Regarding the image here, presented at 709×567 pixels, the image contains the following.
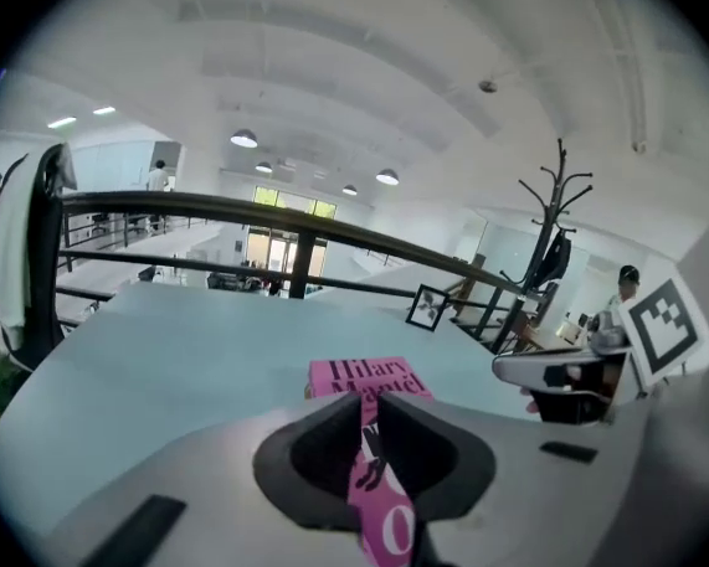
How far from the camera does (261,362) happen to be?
1.034 ft

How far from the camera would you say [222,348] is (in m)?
0.316

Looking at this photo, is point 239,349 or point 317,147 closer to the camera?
point 239,349

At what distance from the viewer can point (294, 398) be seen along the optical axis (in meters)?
0.262

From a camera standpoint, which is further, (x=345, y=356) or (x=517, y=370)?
(x=345, y=356)

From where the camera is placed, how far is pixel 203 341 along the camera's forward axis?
12.25 inches

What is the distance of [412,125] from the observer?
10.547 ft

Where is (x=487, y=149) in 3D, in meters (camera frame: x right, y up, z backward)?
(2.548, 2.714, -2.768)

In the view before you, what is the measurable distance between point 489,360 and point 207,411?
760 millimetres

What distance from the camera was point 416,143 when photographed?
3.723 meters

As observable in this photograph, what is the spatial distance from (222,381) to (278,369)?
100 mm

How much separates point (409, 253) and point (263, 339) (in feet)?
2.162

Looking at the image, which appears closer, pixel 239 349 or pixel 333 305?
pixel 239 349

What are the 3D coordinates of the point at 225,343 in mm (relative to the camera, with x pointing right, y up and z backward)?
(-266, -117, -332)

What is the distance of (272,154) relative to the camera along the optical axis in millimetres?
5056

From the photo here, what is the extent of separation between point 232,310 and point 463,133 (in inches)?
183.70

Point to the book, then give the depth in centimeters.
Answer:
[366, 380], 23.9 centimeters

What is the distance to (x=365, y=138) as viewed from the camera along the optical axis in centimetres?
408.1
